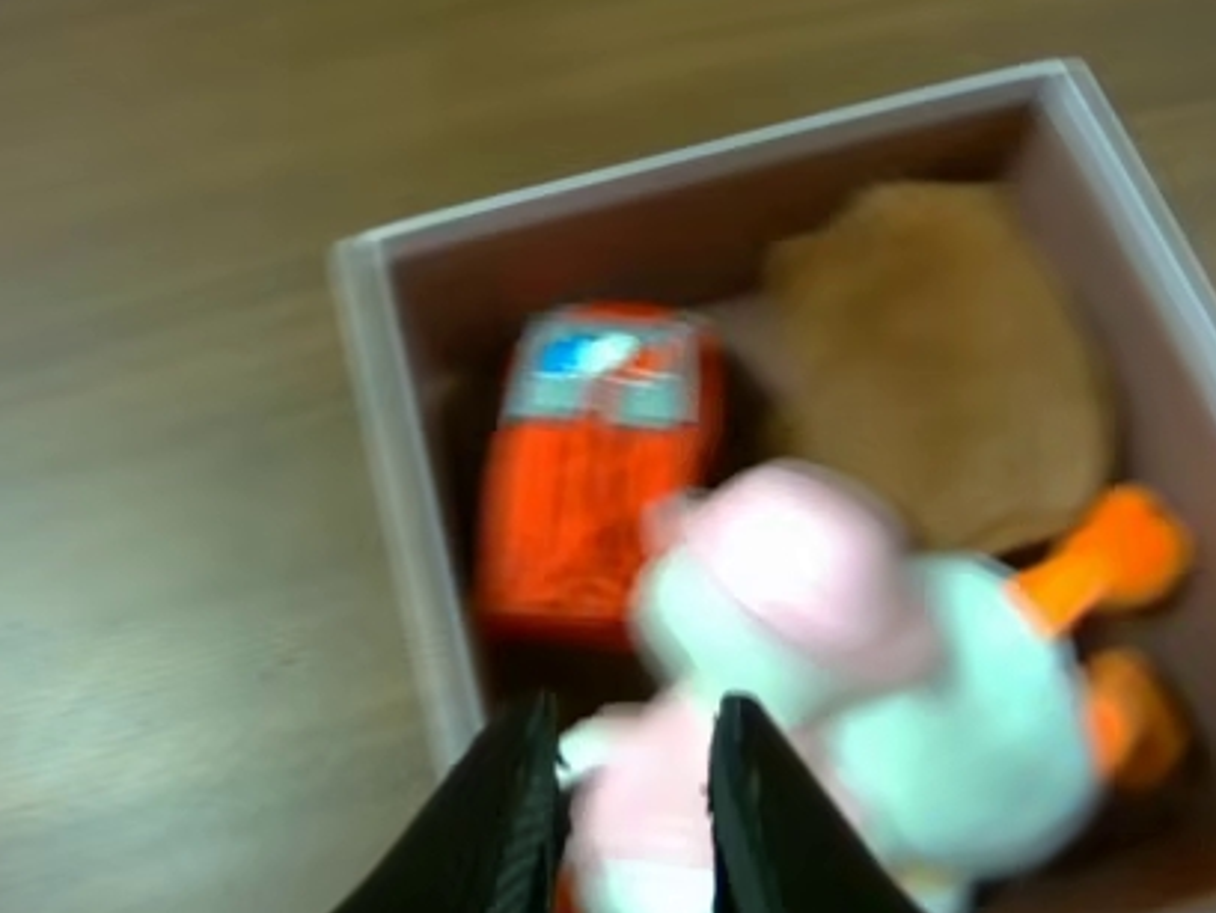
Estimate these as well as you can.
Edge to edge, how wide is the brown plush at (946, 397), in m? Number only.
0.075
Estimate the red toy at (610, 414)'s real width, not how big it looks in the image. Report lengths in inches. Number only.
1.9
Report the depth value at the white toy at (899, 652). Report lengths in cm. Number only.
20.4
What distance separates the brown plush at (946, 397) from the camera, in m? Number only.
0.227
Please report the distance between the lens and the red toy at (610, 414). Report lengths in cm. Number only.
23.2
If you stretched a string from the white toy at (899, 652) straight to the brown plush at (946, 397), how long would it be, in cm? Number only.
6.1
